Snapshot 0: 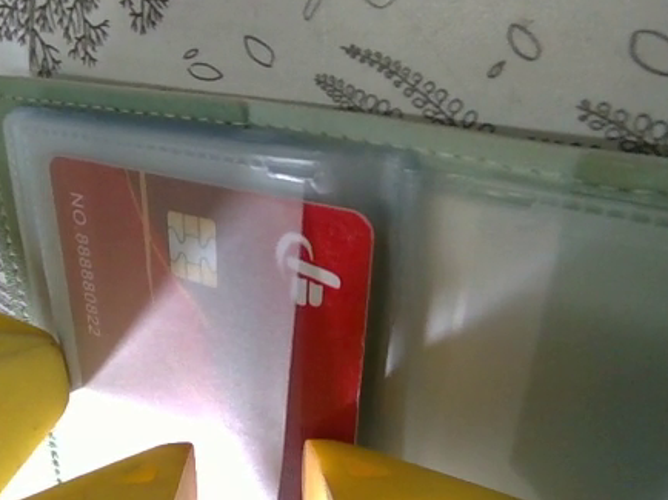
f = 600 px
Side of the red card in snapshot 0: left.
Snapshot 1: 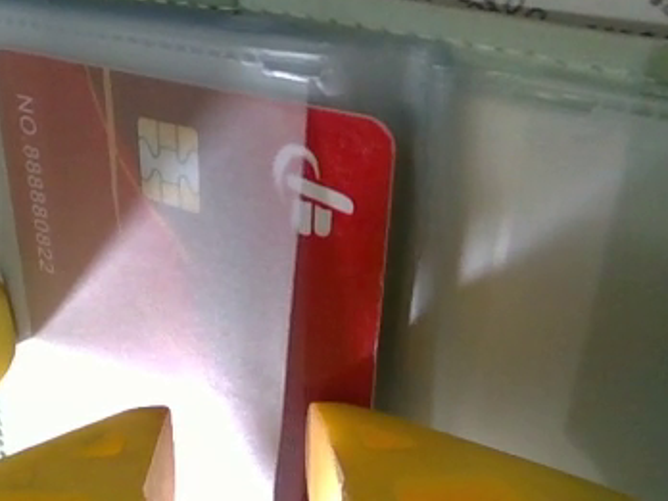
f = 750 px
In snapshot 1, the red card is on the left.
